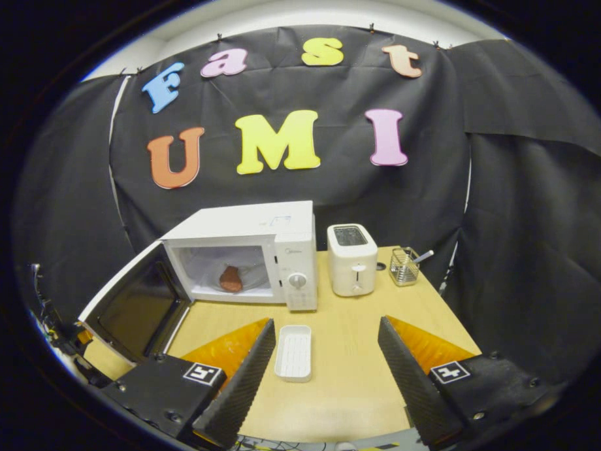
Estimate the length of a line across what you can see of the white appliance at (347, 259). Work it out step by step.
Actual size ≈ 12.4 cm
Endpoints: (329, 261), (376, 257)
Size in pixels = √((376 - 329)² + (261 - 257)²) = 47 px
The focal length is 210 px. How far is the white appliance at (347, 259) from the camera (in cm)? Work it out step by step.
Depth = focal length × actual size / size in pixels = 210 × 12.4 / 47 = 55.4 cm
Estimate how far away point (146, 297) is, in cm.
36.4
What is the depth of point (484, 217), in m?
0.714
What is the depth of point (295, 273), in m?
0.453
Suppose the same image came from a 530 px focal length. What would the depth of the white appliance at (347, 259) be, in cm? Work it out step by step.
Depth = focal length × actual size / size in pixels = 530 × 12.4 / 47 = 139.8 cm
